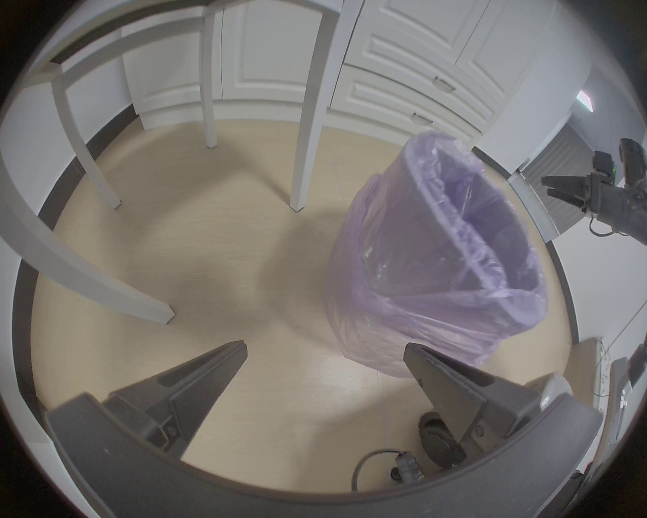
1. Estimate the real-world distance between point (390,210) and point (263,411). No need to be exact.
As the crow flies, point (390,210) to point (263,411) is 12in.
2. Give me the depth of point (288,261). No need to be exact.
Along the camera's viewing axis, point (288,261) is 13in out.
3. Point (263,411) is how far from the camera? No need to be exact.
The distance between the camera and point (263,411) comes out to 8in.
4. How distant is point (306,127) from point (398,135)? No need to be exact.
Taking depth into account, point (398,135) and point (306,127) are 27in apart.
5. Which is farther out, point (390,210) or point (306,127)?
As for point (390,210) and point (306,127), the farther away is point (306,127).
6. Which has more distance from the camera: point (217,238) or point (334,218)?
Of the pair point (334,218) and point (217,238), the one farther out is point (334,218).
